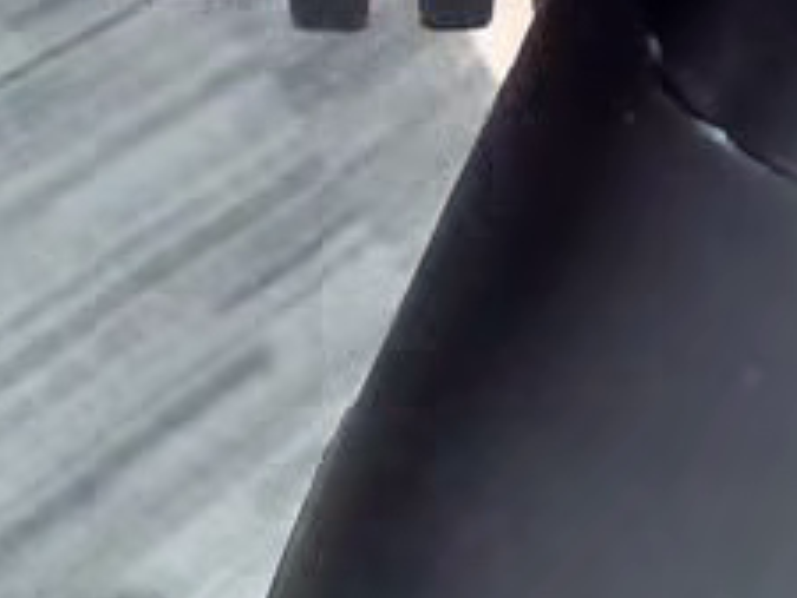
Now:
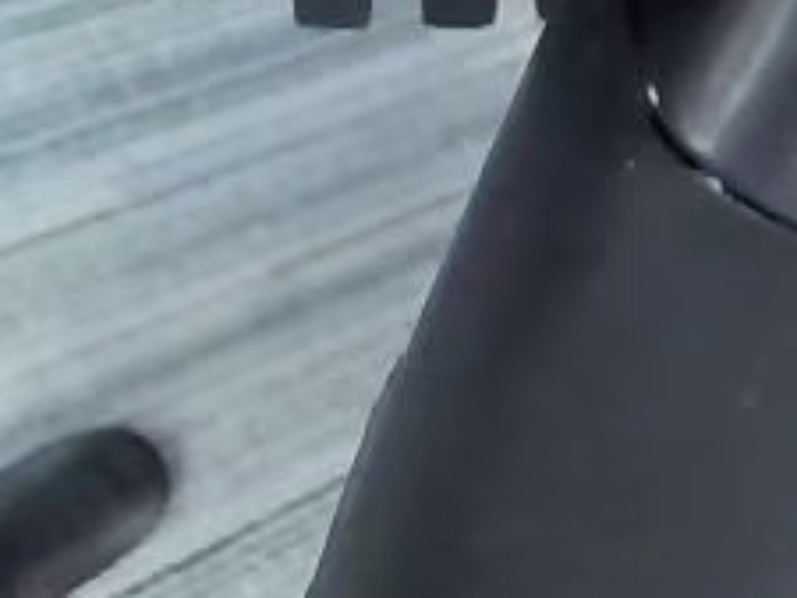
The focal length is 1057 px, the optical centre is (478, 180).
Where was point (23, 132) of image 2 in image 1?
out of view
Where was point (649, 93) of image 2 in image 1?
on the gripper
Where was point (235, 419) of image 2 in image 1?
out of view
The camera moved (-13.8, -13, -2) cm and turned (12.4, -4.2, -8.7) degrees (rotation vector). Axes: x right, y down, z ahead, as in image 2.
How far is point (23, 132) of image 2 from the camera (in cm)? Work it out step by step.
Match in image 1: out of view, so can't triangulate
Estimated depth ~ 58.0 cm
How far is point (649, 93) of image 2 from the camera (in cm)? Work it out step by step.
Match in image 1: it moves with the camera, so can't triangulate
Estimated depth ~ 4.3 cm
